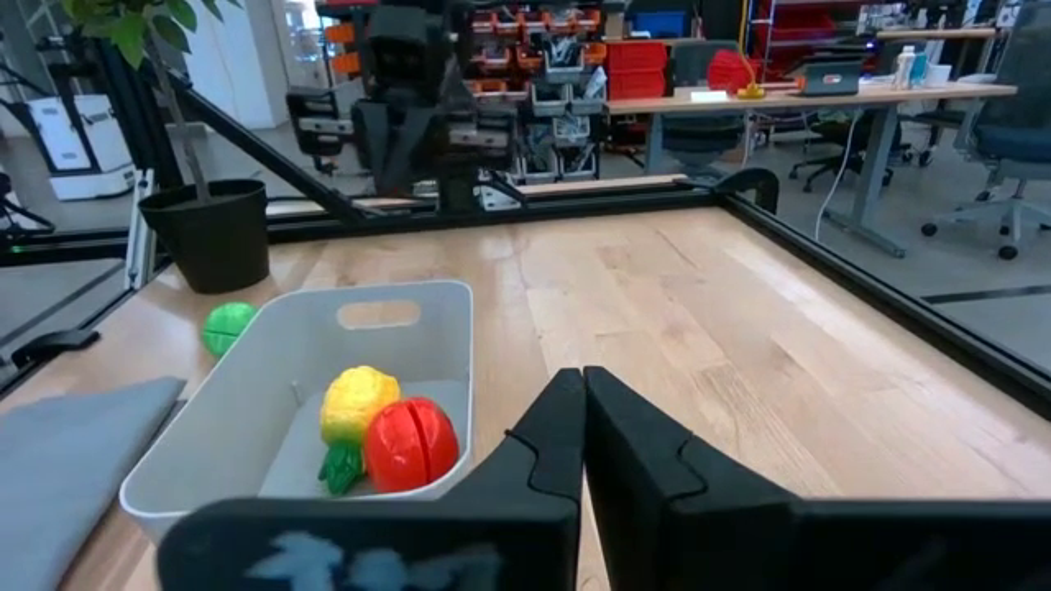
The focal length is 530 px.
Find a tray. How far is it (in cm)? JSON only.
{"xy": [238, 448], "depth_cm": 29.2}
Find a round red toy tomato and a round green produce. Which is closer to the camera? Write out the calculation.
Round red toy tomato: at (411, 435), depth ≈ 27.5 cm
Round green produce: at (227, 320), depth ≈ 41.2 cm
Comparison: 27.5 < 41.2
Closer: round red toy tomato
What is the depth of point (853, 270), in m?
0.51
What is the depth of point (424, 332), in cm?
37.1
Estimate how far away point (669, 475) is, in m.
0.06
